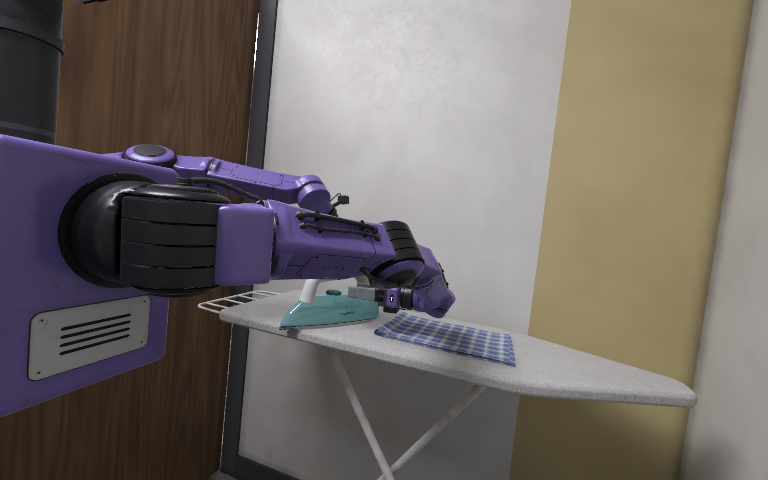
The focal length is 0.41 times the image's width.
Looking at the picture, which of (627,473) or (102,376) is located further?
(627,473)

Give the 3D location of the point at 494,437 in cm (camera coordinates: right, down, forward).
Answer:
(36.2, 64.7, 109.5)

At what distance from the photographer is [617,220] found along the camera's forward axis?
38.39 inches

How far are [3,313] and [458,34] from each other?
1258 millimetres

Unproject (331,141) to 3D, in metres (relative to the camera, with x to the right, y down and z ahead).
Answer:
(-0.201, -0.377, 1.278)

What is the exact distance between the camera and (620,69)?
96.8 centimetres

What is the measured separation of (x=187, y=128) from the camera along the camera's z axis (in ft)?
3.714

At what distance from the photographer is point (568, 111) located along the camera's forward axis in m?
1.013

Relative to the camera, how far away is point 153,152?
2.247 feet

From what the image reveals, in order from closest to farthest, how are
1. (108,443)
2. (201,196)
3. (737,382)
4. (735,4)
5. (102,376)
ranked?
(201,196), (102,376), (737,382), (735,4), (108,443)

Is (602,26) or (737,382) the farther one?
(602,26)

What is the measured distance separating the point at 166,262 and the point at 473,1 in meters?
1.237

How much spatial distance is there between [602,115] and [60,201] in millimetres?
1206

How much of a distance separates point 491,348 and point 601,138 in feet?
2.300

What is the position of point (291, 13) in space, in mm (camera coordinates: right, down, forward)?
(-368, -901, 1329)

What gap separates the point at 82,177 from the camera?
0.322 meters

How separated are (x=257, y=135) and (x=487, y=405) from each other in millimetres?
1331

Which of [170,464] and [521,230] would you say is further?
[170,464]

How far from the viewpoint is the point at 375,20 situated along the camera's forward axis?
1213 millimetres

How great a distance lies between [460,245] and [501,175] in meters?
0.261

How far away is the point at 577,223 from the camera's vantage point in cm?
100.9

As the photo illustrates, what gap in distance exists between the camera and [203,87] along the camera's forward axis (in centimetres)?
117.1

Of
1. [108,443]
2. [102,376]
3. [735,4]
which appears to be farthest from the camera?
[108,443]
